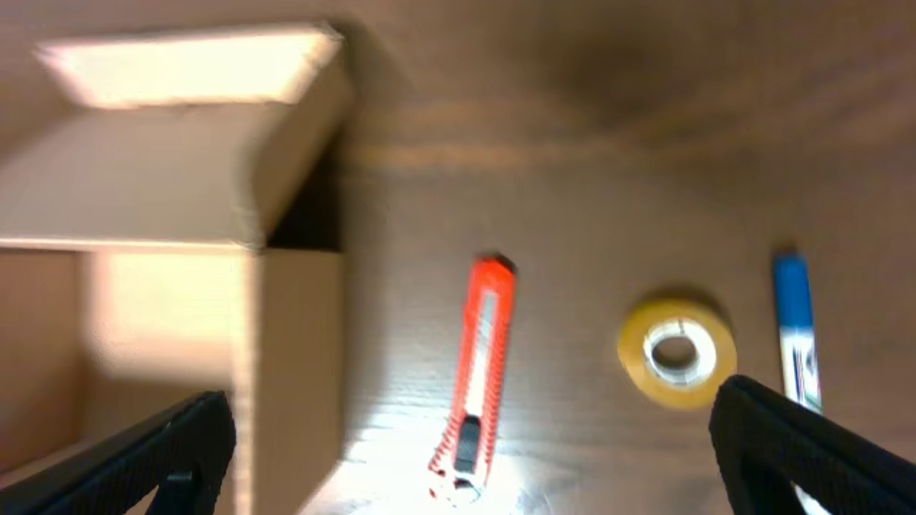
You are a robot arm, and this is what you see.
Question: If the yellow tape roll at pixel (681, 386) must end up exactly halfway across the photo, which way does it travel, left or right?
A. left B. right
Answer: A

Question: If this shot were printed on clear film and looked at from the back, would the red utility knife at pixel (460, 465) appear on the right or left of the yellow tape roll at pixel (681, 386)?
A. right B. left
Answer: A

